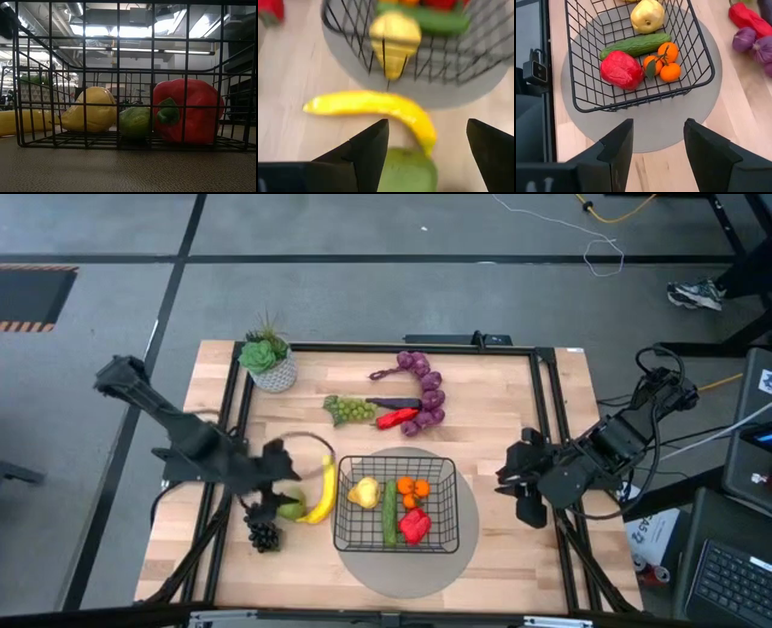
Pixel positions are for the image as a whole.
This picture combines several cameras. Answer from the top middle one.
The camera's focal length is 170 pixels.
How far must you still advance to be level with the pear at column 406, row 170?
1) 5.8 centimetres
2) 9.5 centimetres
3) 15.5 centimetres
1
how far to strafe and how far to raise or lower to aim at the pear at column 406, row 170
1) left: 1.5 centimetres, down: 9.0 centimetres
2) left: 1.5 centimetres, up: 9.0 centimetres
1
